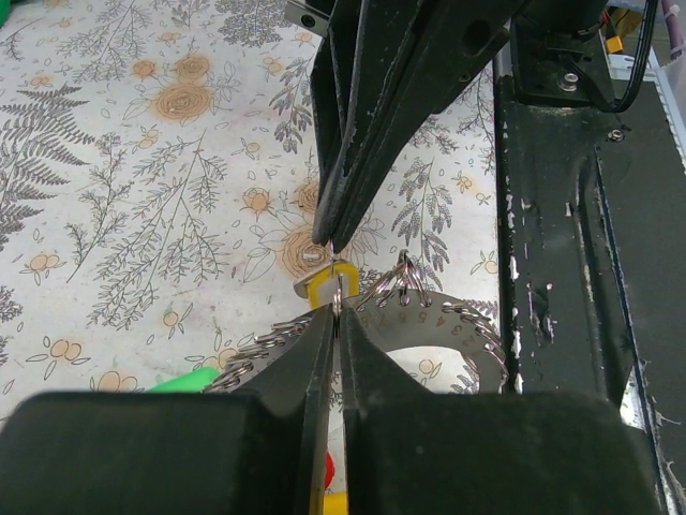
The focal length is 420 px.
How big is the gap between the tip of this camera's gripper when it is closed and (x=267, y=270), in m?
0.10

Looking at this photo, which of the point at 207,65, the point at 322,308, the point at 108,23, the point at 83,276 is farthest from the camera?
the point at 108,23

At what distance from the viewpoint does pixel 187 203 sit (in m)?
0.27

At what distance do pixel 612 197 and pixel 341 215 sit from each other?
0.692 ft

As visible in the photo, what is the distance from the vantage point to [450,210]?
26.3 centimetres

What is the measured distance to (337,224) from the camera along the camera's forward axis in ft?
0.47

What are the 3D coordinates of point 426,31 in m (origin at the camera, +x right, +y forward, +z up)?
(0.023, 0.118, 0.066)

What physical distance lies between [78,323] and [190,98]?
18.5cm

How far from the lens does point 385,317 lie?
149 mm

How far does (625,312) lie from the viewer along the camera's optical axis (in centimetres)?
22.4

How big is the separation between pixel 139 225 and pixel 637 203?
1.024ft

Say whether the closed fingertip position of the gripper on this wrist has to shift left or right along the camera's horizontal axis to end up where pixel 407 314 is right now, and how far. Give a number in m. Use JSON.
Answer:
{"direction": "right", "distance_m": 0.026}

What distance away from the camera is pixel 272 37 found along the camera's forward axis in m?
0.36

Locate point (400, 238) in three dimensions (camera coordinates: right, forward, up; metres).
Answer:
(0.033, 0.252, 0.015)

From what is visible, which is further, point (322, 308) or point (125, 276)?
point (125, 276)

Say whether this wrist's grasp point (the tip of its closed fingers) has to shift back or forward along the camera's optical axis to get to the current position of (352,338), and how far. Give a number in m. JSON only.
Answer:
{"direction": "back", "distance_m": 0.037}

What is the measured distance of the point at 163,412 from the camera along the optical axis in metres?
0.03

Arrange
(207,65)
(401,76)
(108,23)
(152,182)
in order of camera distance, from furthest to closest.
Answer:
(108,23) > (207,65) > (152,182) > (401,76)

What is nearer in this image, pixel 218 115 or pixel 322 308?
pixel 322 308

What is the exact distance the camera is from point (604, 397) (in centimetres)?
20.4

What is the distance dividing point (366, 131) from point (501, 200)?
0.554 feet

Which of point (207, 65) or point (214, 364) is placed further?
point (207, 65)

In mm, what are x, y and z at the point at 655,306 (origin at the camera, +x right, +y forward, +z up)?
(170, 225, -24)

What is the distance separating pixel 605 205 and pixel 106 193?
0.32m

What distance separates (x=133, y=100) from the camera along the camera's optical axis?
315mm

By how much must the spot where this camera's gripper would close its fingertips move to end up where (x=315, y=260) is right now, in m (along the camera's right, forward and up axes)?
(-0.014, 0.096, 0.020)

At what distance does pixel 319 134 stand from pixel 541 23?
0.902 feet
